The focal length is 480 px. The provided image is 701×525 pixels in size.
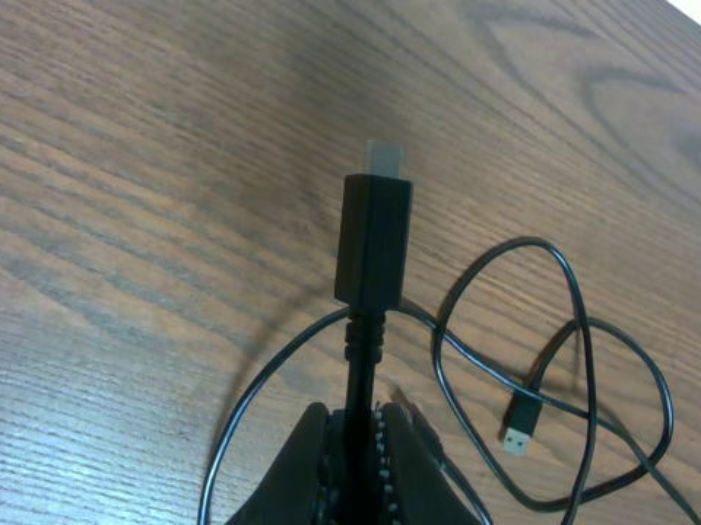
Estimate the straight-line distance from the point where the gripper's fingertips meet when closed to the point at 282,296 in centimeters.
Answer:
15.1

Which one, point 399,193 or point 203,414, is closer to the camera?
point 399,193

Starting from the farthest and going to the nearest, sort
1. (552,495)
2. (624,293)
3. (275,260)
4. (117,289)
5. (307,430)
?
(624,293) → (552,495) → (275,260) → (117,289) → (307,430)

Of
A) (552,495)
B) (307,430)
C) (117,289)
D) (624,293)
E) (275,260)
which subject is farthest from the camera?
(624,293)

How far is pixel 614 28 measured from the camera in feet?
1.110

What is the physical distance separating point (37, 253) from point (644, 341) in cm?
36.2

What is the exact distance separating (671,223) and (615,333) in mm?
98

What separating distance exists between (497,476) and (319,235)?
0.173 metres

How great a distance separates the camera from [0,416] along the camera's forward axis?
19.8 centimetres

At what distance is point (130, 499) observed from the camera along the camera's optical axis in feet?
0.691

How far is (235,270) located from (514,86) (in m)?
0.211

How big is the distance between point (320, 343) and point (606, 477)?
0.212 meters

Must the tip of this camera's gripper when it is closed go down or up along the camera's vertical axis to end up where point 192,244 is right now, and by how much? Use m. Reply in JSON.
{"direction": "up", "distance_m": 0.043}

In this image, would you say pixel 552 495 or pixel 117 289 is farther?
pixel 552 495

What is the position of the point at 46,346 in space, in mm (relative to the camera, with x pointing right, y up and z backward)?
(-132, -36, -205)

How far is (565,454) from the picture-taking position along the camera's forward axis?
29.1 cm

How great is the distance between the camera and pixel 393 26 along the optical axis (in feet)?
0.908

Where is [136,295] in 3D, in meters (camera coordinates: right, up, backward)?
(-0.098, -0.015, -0.219)

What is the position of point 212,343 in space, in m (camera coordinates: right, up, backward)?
(-0.066, -0.039, -0.228)

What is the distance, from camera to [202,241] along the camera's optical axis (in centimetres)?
23.0

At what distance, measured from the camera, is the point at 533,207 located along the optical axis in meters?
0.299

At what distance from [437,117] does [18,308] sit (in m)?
0.235

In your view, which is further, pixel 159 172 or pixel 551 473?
pixel 551 473

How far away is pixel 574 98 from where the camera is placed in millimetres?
319

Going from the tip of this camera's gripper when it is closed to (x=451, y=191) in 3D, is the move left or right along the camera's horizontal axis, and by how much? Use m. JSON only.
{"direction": "right", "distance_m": 0.060}

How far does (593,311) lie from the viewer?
308mm

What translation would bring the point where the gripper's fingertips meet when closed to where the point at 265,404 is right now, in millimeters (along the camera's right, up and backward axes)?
(-42, -36, -138)
